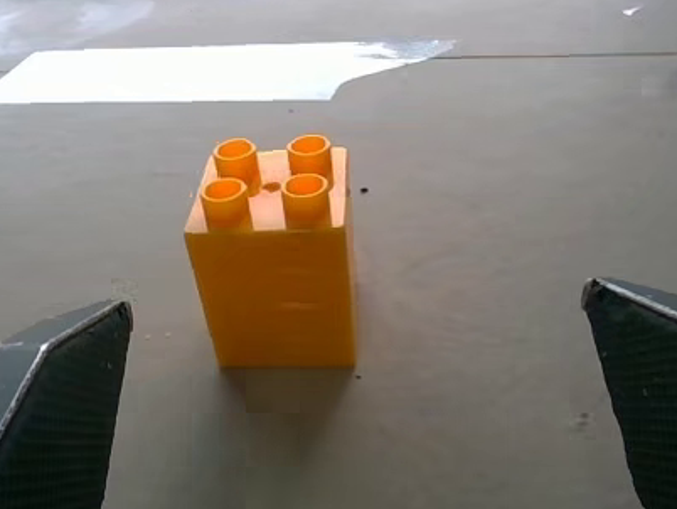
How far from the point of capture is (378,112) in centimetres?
27.7

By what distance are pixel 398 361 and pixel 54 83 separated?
9.86 inches

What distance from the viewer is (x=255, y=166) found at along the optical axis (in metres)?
0.155

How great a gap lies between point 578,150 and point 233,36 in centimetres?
19.8

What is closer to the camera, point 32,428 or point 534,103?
point 32,428

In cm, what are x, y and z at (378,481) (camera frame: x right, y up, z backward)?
(0.8, -4.8, -13.8)

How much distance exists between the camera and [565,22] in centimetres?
32.6

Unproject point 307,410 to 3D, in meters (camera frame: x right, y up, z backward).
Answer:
(-0.007, -0.037, -0.155)

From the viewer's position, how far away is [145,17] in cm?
38.8

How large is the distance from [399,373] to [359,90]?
0.165 metres

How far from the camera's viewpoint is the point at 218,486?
0.454 ft

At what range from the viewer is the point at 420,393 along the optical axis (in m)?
0.157

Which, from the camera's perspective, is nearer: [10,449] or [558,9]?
[10,449]

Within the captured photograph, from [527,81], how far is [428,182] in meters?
0.088

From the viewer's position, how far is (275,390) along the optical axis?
0.160 meters

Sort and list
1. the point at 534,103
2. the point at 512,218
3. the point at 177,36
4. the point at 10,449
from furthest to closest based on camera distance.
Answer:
1. the point at 177,36
2. the point at 534,103
3. the point at 512,218
4. the point at 10,449

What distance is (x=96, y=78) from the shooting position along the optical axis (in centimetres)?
32.6

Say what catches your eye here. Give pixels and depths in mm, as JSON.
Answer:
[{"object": "yellow cube", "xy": [271, 263], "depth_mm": 145}]
